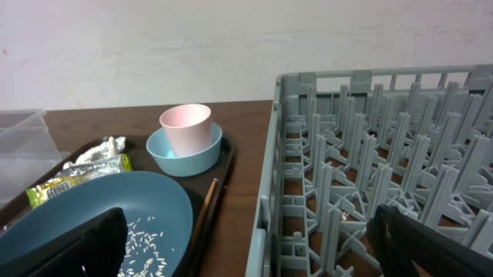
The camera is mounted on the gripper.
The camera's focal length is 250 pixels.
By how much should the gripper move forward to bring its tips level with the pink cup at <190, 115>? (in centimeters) approx. 29.8cm
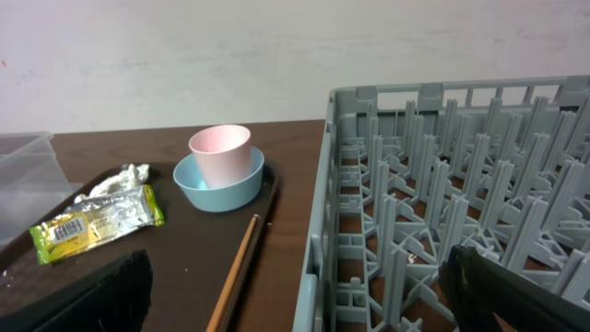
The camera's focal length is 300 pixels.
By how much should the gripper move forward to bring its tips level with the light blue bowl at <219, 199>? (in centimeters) approx. 23.8cm
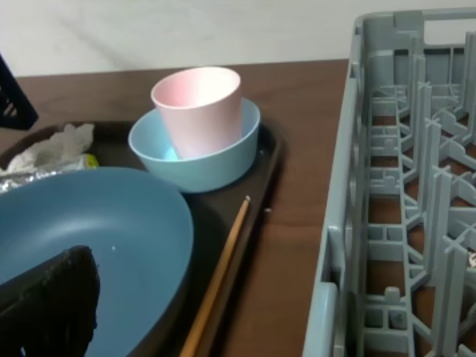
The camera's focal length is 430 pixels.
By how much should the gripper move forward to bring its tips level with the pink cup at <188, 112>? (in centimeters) approx. 24.1cm
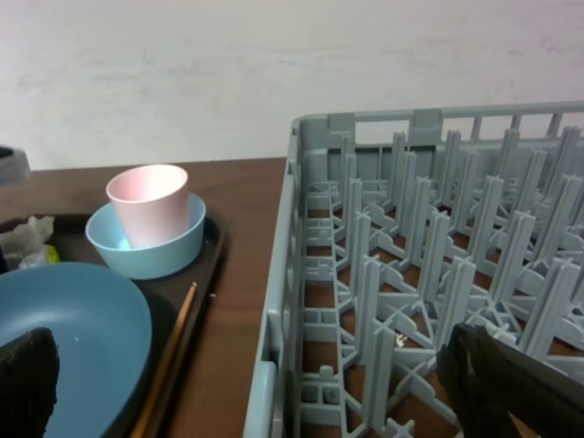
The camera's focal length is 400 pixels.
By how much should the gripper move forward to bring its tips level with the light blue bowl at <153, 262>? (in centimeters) approx. 23.9cm
